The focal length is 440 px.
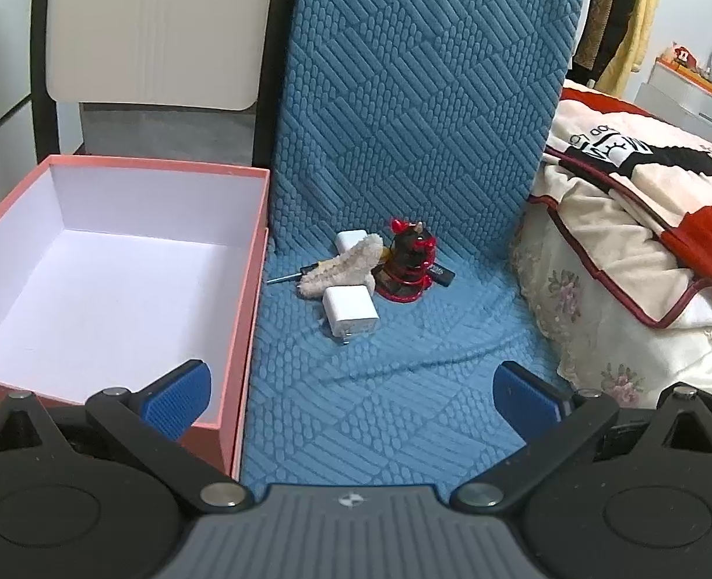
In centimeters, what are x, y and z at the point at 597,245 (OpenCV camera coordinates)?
(29.0, -4.9, 47.0)

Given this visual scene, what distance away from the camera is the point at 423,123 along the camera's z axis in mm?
507

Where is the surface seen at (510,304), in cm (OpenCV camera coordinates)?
(21.0, 2.1, 57.5)

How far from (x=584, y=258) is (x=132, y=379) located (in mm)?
520

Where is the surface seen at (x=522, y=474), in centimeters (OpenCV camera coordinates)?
(2.8, 3.2, 6.7)

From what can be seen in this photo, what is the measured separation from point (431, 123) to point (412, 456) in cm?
38.0

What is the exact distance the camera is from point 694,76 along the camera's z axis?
5.118 ft

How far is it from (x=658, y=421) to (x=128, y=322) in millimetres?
479

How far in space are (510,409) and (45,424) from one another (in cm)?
12.7

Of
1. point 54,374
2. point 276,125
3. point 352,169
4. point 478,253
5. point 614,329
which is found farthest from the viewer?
point 478,253

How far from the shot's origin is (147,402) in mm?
100

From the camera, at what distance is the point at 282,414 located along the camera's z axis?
395 millimetres

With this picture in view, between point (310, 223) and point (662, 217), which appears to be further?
point (310, 223)

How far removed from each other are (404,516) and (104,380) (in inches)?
16.20

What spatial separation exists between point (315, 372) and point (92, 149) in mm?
877

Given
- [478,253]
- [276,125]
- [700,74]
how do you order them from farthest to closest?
[700,74] > [478,253] > [276,125]

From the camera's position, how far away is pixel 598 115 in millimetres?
628

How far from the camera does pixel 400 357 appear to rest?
47.2cm

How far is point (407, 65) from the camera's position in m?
0.46

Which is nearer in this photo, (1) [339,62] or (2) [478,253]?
(1) [339,62]

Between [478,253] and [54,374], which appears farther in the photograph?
[478,253]

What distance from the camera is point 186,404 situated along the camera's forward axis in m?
0.12

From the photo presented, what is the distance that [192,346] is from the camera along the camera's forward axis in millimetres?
433
